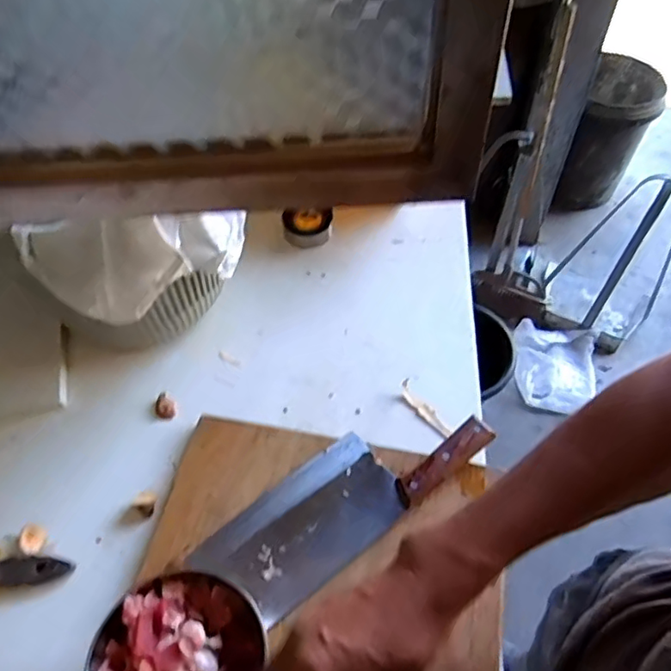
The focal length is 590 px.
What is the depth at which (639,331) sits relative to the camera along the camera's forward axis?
1.698 meters

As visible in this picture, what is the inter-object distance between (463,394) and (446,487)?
145 millimetres

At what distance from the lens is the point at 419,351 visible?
72.1 centimetres

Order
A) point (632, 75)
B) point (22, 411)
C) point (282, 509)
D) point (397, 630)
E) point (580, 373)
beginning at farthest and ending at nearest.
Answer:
point (632, 75) → point (580, 373) → point (22, 411) → point (282, 509) → point (397, 630)

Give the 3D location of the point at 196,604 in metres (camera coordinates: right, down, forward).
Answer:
(-0.118, 0.228, 0.499)

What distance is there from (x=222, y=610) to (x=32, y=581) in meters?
0.203

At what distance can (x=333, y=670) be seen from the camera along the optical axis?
35.7 centimetres

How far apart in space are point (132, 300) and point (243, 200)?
0.350 m

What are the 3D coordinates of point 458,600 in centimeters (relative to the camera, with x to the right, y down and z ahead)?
(7.7, 16.5, 36.6)

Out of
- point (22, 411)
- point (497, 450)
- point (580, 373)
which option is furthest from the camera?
point (580, 373)

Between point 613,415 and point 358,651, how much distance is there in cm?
21.9

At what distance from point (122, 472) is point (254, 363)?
0.196 metres

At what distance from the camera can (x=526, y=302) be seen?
5.482ft

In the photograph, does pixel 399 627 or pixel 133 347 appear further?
pixel 133 347

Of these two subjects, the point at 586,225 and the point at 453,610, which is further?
the point at 586,225

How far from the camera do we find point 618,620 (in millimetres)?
417

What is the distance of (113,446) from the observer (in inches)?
26.88

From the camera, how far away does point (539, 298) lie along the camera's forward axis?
1.663m

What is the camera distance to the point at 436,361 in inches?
28.19

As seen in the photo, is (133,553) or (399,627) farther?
(133,553)

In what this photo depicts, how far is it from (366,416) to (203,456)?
182 millimetres

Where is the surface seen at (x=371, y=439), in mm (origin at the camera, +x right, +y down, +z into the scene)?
(40, 116, 655)

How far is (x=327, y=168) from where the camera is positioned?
246 millimetres
